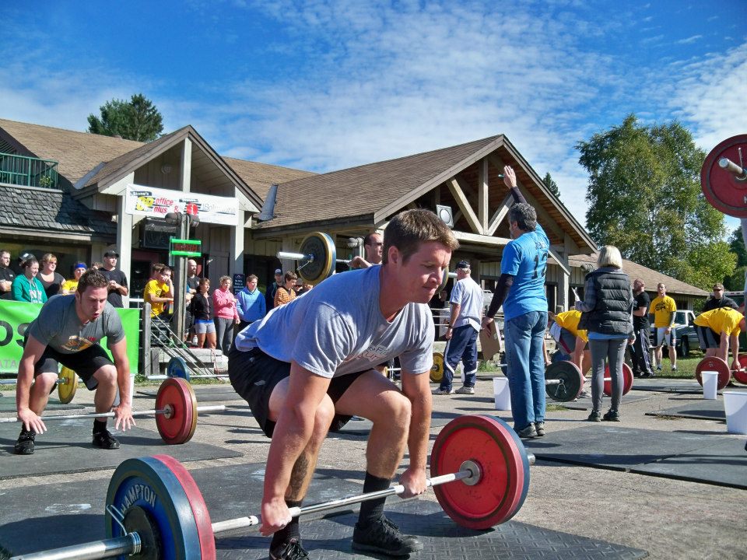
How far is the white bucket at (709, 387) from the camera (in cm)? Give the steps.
Edges: (709, 370), (709, 399)
Actual size ≈ 34.0 cm
Size in the image = 399 − 370 = 29 px
Focal length ≈ 680 px
Depth = focal length × actual size ÷ size in the image = 680 × 34.0 ÷ 29 = 797.2 cm
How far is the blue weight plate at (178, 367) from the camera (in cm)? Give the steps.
Edges: (170, 358), (189, 381)
Actual size ≈ 25.5 cm
Size in the image = √((189 − 170)² + (381 − 358)²) = 30 px
Depth = focal length × actual size ÷ size in the image = 680 × 25.5 ÷ 30 = 578.0 cm
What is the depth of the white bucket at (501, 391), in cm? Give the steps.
Edges: (500, 376), (503, 411)
Actual size ≈ 34.9 cm
Size in the image = √((503 − 500)² + (411 − 376)²) = 35 px
Depth = focal length × actual size ÷ size in the image = 680 × 34.9 ÷ 35 = 678.1 cm
